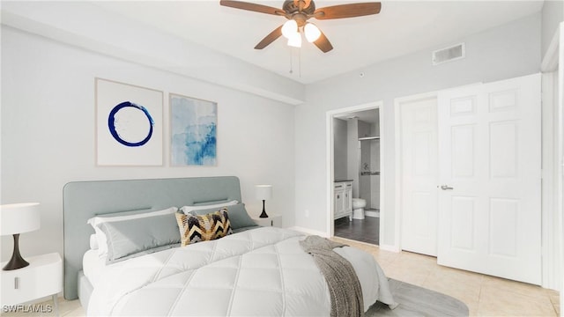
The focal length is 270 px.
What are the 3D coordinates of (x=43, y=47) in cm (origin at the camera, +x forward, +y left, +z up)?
(246, 220, 103)

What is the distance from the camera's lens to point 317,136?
4.74 metres

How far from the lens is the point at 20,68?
2346 millimetres

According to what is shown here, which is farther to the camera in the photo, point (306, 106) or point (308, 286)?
point (306, 106)

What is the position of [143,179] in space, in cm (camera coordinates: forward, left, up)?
(307, 161, -24)

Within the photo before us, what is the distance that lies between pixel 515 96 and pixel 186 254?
3.49 metres

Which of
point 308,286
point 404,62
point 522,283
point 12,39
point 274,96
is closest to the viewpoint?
point 308,286

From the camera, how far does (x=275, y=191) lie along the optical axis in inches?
184

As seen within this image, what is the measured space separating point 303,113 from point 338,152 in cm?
179

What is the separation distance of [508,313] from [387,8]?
2888mm

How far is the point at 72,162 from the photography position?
261 cm

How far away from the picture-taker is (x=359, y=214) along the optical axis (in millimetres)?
6055

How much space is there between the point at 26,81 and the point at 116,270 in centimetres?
195

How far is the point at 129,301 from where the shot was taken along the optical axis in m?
1.44

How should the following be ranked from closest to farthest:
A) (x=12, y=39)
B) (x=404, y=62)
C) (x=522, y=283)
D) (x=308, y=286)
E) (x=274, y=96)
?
1. (x=308, y=286)
2. (x=12, y=39)
3. (x=522, y=283)
4. (x=404, y=62)
5. (x=274, y=96)

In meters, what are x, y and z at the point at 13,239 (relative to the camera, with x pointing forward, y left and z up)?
(2.11, 2.13, -0.64)

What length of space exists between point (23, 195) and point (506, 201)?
469cm

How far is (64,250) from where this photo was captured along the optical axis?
2.48 metres

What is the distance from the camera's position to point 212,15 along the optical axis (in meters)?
2.69

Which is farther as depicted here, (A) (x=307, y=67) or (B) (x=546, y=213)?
(A) (x=307, y=67)

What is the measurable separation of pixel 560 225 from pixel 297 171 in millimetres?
3633

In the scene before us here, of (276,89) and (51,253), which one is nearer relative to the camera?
(51,253)

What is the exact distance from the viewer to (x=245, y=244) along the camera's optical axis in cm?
227
